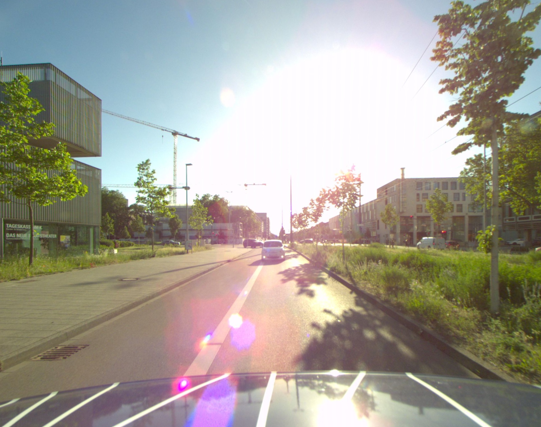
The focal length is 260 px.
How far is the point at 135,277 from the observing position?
1053 cm

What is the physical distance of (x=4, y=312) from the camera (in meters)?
5.62

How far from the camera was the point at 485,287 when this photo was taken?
531 cm

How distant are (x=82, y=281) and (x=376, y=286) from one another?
10257 mm

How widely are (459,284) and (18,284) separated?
41.9 ft

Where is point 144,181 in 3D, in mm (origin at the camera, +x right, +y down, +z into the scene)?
(-10247, -2524, 21936)

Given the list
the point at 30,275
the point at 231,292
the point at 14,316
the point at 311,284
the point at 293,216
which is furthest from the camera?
the point at 293,216

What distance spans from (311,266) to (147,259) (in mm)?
11030

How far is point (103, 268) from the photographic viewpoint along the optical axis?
13.1 meters

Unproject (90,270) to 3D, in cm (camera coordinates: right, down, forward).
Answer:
(-840, 270, 1224)

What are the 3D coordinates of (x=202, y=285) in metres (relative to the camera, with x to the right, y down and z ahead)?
(-2.51, 2.71, 9.63)

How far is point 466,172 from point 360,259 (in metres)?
37.5

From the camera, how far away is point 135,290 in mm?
8170

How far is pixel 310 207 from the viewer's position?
949 inches

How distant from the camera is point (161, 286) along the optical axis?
8804mm

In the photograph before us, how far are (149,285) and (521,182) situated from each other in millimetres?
37091

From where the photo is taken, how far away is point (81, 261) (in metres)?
14.5

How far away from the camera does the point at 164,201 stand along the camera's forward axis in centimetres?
2266

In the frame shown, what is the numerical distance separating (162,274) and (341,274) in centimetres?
769

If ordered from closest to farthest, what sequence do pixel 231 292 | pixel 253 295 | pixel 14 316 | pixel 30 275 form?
pixel 14 316, pixel 253 295, pixel 231 292, pixel 30 275

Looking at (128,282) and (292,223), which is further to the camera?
(292,223)

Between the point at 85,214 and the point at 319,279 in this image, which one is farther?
the point at 85,214

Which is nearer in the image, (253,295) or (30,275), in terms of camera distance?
(253,295)
